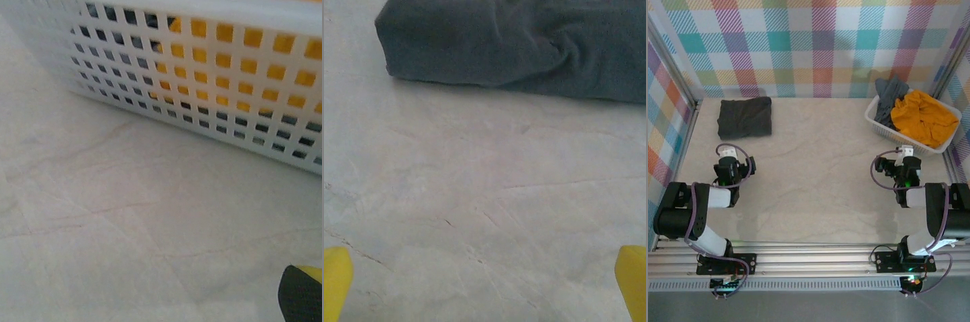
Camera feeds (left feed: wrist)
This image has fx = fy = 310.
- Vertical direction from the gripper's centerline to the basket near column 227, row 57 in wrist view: Up.
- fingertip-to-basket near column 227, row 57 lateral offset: 0.04 metres to the right.
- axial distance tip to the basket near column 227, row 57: 0.07 metres.
